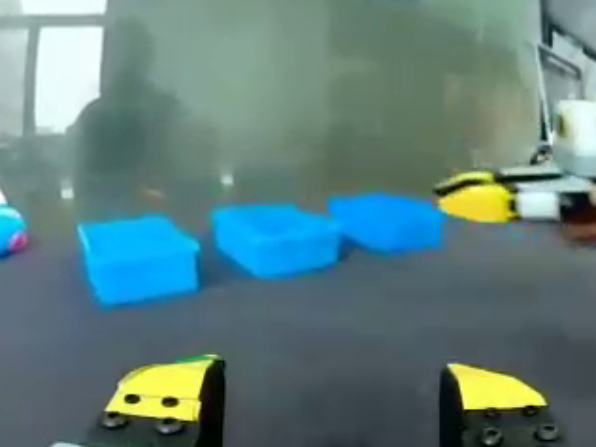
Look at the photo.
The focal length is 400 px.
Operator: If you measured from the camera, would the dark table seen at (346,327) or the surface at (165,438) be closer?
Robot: The surface at (165,438).
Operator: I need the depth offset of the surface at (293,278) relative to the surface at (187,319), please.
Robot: About 105 mm.
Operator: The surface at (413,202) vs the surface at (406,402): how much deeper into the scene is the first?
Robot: About 407 mm.
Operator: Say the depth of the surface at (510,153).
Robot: About 1215 mm.
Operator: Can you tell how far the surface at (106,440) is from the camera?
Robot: About 71 mm.
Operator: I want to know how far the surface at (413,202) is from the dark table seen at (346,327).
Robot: About 356 mm.
